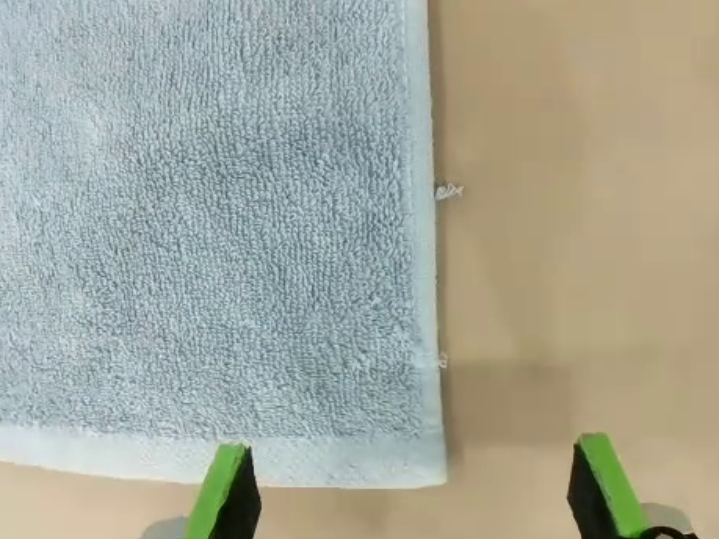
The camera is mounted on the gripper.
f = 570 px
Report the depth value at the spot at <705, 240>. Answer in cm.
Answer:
About 13.9 centimetres.
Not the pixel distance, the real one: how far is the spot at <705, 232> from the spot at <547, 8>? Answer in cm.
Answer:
About 7.6 centimetres.
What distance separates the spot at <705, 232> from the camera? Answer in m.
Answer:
About 0.139 metres.
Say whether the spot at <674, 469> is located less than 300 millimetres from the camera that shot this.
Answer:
Yep.
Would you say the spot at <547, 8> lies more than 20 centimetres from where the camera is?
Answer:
Nope.
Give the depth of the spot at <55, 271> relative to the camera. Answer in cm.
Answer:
About 16.6 centimetres.
